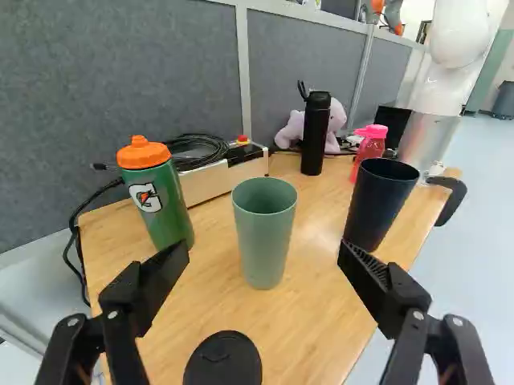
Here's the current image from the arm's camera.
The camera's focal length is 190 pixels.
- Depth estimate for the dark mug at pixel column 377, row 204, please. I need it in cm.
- Around 31.1 centimetres
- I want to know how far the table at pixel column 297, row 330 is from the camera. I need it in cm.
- Around 26.6 centimetres
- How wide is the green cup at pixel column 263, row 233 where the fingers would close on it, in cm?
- Around 7.3 centimetres
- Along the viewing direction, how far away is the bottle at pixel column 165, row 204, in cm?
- Around 30.0 centimetres
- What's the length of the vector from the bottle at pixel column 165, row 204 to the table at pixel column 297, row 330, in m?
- Around 0.269 metres
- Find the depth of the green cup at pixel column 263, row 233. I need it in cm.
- Around 23.2 centimetres
